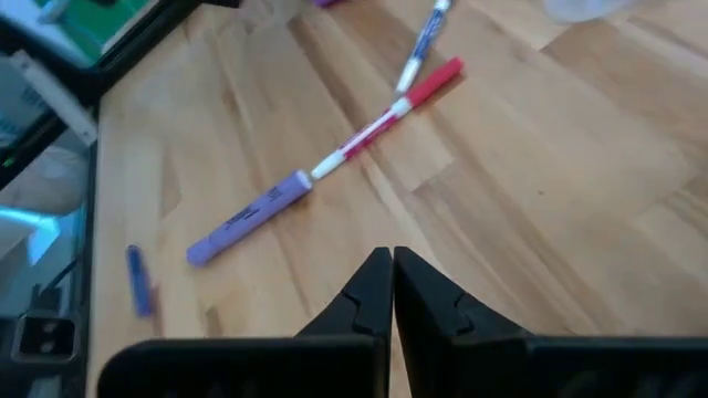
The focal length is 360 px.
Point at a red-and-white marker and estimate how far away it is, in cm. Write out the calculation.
Location: (448, 71)
Opposite edges: (314, 177), (460, 60)
Span in the image = √((460 - 314)² + (177 - 60)²) = 187 px
Real span ≈ 13.6 cm
Depth = focal length · real span / span in the image = 360 · 13.6 / 187 = 26.2 cm
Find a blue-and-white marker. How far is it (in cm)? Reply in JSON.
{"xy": [434, 23], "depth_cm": 28.2}
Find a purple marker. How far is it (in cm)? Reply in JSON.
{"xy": [293, 187], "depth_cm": 27.1}
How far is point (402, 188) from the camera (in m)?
0.242
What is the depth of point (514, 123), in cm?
22.3
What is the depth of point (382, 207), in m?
0.243
